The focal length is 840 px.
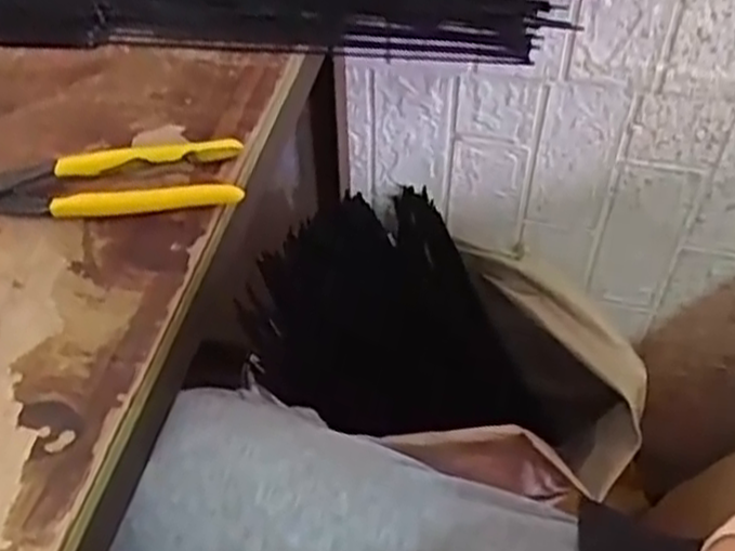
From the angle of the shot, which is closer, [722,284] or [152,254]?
[152,254]

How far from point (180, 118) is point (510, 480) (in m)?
0.449

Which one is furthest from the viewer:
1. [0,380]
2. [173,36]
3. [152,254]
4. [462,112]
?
[462,112]

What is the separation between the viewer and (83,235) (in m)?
0.464

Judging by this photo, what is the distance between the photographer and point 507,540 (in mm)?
436

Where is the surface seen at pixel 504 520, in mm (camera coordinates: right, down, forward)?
(73, 130, 452)

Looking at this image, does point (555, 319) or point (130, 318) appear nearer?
point (130, 318)

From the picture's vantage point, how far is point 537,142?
732mm

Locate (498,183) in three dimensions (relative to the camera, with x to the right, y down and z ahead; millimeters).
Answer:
(121, -85, 782)

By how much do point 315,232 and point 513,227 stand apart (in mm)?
190

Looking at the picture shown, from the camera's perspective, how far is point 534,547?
43.8 centimetres

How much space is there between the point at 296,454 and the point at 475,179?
16.30 inches

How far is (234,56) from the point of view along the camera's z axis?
562 millimetres

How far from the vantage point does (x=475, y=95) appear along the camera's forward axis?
2.321 feet

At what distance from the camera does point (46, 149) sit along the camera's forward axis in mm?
513

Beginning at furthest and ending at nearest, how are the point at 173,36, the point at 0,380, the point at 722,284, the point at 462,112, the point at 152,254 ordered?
the point at 722,284 → the point at 462,112 → the point at 173,36 → the point at 152,254 → the point at 0,380

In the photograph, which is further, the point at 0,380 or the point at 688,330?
the point at 688,330

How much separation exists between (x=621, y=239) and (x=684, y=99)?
0.164 metres

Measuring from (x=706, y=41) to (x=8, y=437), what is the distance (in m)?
0.549

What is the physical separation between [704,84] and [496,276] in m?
0.271

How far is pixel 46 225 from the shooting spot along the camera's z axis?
18.41 inches

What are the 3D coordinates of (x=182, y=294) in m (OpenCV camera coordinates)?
(-0.096, 0.010, 0.435)

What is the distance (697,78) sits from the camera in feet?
2.158
